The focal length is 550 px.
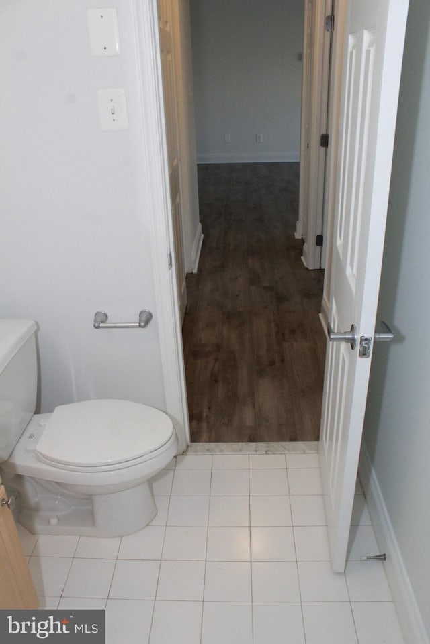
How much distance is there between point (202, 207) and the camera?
5.59 metres

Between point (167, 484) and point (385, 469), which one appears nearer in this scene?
point (385, 469)

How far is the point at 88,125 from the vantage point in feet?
5.57

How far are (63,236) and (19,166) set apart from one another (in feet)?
0.85

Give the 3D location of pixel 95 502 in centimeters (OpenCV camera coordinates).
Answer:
(-40, 61, 185)

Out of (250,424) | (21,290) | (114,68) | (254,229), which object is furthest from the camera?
(254,229)

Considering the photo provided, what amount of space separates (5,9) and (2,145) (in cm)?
38

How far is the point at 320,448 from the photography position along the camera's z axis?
2100 mm

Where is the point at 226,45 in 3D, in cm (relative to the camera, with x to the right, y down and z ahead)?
(14, -342, 676)

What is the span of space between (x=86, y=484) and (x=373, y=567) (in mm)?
938

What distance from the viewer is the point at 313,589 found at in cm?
167

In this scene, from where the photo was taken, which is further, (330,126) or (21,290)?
(330,126)

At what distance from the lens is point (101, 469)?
5.44 ft

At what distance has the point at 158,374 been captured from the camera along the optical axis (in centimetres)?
208

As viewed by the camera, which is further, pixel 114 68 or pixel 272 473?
pixel 272 473

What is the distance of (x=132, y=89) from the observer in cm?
164

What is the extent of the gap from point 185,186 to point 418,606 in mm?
2870

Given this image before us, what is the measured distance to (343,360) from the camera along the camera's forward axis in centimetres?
158

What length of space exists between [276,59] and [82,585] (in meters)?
6.61

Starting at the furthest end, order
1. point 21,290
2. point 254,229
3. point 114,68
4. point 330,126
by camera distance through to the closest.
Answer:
1. point 254,229
2. point 330,126
3. point 21,290
4. point 114,68

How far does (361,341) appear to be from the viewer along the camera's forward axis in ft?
4.20

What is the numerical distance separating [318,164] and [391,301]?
207 centimetres

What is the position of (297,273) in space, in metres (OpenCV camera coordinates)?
(0.59, -0.35, 3.95)
